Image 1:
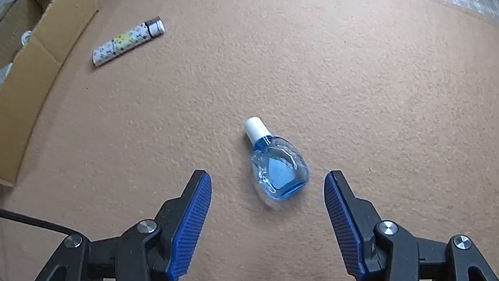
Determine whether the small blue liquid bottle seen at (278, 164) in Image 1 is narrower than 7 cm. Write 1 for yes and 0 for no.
1
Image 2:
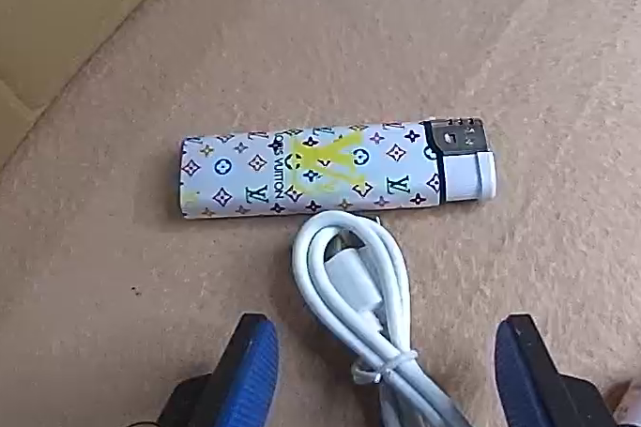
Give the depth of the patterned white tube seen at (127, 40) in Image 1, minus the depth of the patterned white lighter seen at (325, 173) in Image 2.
8.1 cm.
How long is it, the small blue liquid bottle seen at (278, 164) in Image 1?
5.8 cm.
